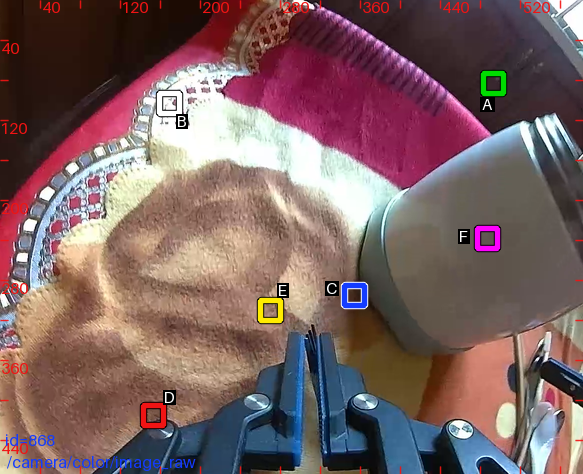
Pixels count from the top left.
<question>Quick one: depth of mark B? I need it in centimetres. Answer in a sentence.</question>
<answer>The image puts mark B at a depth of 17.3cm.</answer>
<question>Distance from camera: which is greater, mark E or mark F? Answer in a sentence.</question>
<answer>Of mark E and mark F, the one with the larger depth is mark E.</answer>
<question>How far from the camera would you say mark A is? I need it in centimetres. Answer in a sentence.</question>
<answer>The camera depth at mark A is 66.1cm.</answer>
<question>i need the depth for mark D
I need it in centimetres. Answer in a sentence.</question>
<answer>Mark D is at a depth of 10.0cm.</answer>
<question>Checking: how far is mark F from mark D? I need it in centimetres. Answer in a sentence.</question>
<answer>As the crow flies, mark F to mark D is 15.1cm.</answer>
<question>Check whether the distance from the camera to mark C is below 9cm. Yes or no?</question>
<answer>no</answer>
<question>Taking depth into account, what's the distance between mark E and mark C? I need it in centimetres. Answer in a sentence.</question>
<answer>The straight-line distance between mark E and mark C is 4.8cm.</answer>
